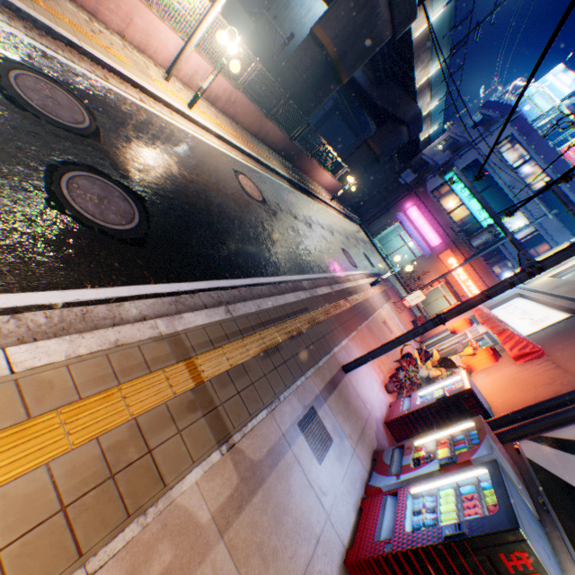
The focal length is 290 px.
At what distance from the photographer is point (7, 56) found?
4391 millimetres

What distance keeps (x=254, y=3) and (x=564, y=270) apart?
24.4 m

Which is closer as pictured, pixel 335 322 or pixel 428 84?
pixel 335 322

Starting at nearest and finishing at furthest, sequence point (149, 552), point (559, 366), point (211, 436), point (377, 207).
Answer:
point (149, 552) → point (211, 436) → point (559, 366) → point (377, 207)

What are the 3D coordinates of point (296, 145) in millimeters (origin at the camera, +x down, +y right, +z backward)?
(-7840, 473, -15930)

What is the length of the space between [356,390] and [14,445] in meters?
5.96

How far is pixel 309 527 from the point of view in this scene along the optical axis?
11.5 ft

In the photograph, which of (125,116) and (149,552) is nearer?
(149,552)

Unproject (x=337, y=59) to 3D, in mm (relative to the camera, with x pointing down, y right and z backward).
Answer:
(-11332, 2481, -14305)

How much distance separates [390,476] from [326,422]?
1248 mm

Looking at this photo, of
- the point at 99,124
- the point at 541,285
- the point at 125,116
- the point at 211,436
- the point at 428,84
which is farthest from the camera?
the point at 428,84

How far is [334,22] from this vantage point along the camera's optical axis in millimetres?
13164

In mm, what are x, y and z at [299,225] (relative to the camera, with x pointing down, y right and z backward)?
(-2582, 502, -11891)

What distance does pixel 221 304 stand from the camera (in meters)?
4.95

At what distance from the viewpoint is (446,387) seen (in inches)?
273

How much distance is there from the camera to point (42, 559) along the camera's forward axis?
1.81 metres

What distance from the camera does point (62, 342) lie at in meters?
2.57

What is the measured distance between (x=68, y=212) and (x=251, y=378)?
3243 millimetres

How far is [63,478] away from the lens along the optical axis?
2.08m

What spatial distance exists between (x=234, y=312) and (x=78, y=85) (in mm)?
5206

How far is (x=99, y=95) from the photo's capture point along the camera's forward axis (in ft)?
18.8

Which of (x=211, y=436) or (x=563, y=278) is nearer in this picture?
(x=211, y=436)

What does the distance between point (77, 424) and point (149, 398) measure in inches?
25.3
